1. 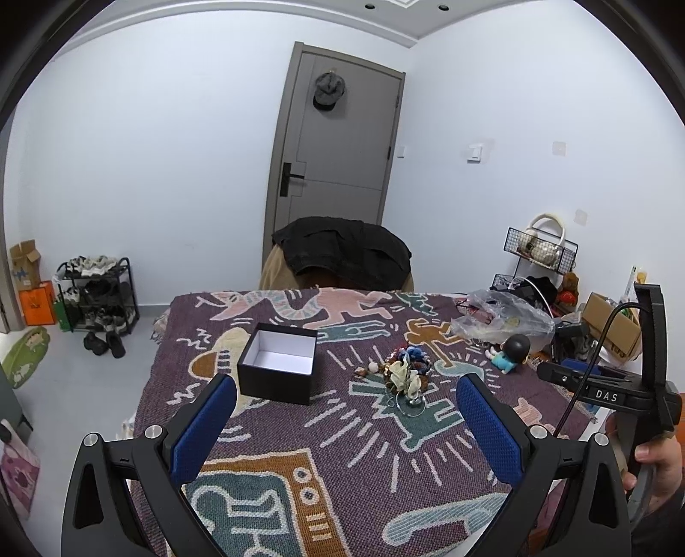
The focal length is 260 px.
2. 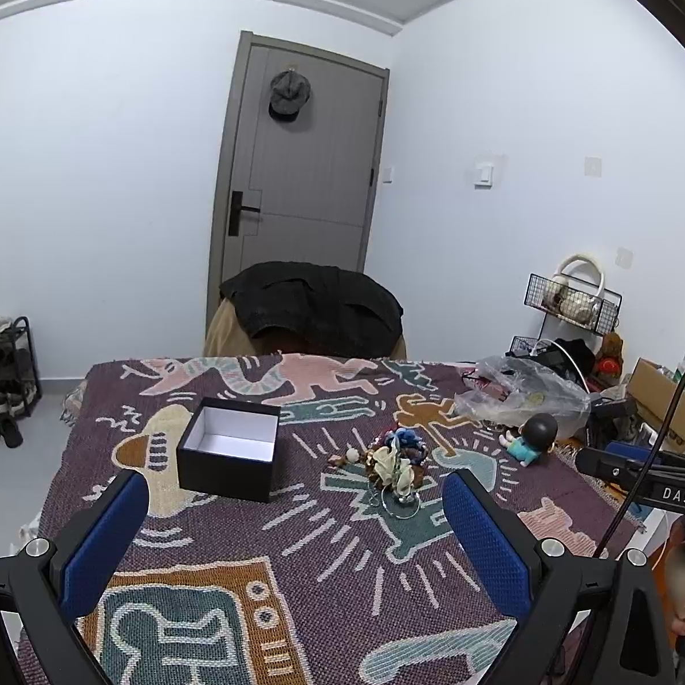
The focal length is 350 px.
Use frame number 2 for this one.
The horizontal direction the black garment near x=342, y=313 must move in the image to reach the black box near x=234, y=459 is left.
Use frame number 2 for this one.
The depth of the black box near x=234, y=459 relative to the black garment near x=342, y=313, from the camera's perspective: closer.
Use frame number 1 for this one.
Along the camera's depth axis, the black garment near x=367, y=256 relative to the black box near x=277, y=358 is farther.
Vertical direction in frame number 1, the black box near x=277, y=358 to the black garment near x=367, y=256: up.
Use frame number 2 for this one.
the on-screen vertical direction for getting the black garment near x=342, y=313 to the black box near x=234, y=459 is down
